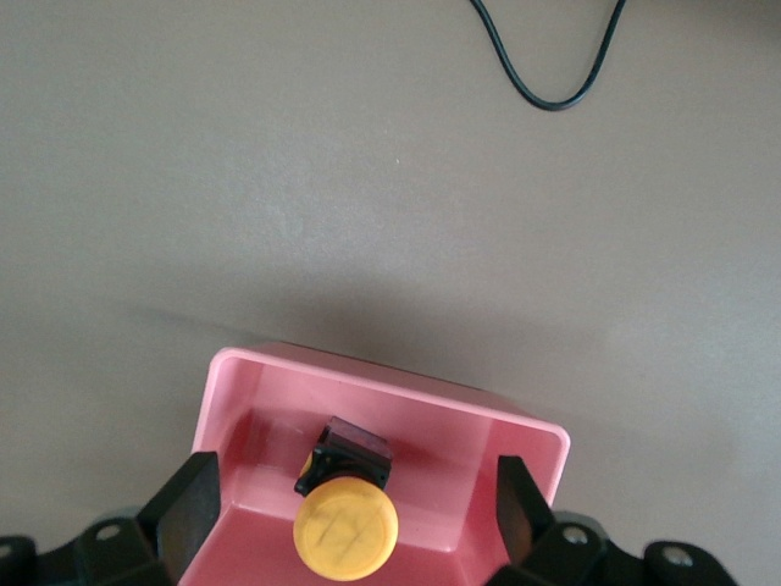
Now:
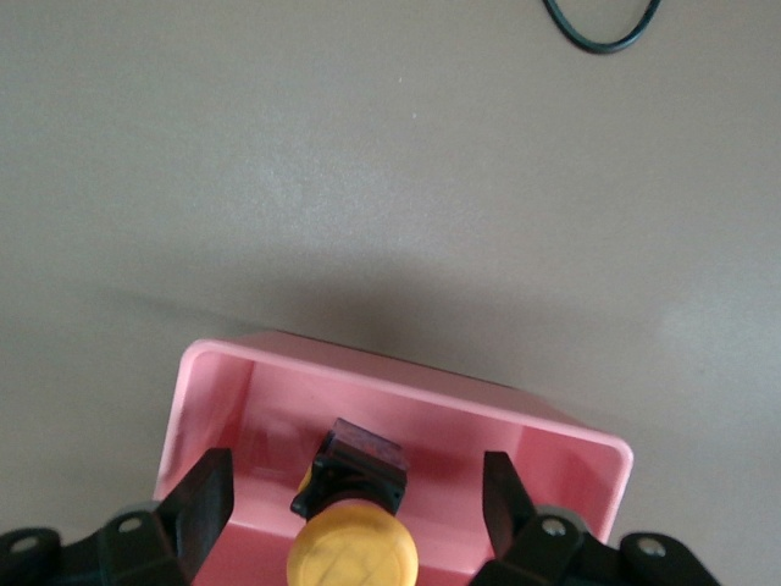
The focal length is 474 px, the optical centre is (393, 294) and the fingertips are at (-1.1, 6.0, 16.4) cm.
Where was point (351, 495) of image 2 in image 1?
[345, 474]
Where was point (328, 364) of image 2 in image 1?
[327, 367]
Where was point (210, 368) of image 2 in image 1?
[231, 371]
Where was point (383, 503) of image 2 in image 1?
[371, 481]
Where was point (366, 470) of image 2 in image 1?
[357, 457]
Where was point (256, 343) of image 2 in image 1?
[268, 351]
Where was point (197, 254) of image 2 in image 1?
[213, 277]
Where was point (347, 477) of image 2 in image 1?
[341, 462]
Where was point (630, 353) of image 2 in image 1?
[581, 360]
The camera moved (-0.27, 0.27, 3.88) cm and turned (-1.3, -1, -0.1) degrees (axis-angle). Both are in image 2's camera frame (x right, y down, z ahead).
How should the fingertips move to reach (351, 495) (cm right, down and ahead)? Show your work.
In image 1: (345, 474)
Lens distortion: small
Without the rotation = (345, 474) rotated by (1.3, 1, 0.1) degrees = (353, 461)
Shift in y = 461 − 495 = -34 px
Pixels from centre = 461 − 294 = 167 px
Depth = (focal length × move down − pixels from centre × move ahead) / shift = (474 × 0.27 − 167 × 3.88) / (-34) = (127.98 − 647.96) / (-34) = -519.98 / (-34) = 15.3 cm
Right of the camera = (x − centre x) × depth / focal length = (351 − 393) × 15.3 / 474 = -1.4 cm
Down from the camera = (y − centre y) × depth / focal length = (495 − 294) × 15.3 / 474 = 6.5 cm
From the fingertips = (right, down, depth) − fingertips = (-1.4, 6.5, 15.3) − (-1.1, 6.0, 16.4) = (-0.3, 0.5, -1.1) cm
Between the fingers? yes
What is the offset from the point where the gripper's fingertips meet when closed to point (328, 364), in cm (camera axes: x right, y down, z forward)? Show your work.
In image 1: (327, 367)
Lens distortion: small
Without the rotation = (327, 367) rotated by (1.3, 1, 0.1) degrees = (335, 356)
Shift in y = 356 − 364 = -8 px, too small to triangulate
Estimated depth ≈ 15.7 cm
Right of the camera = (x − centre x) × depth / focal length = (328 − 393) × 15.7 / 474 = -2.2 cm
Down from the camera = (y − centre y) × depth / focal length = (364 − 294) × 15.7 / 474 = 2.3 cm
From the fingertips = (right, down, depth) − fingertips = (-2.2, 2.3, 15.7) − (-1.1, 6.0, 16.4) = (-1.1, -3.7, -0.7) cm
Between the fingers? no
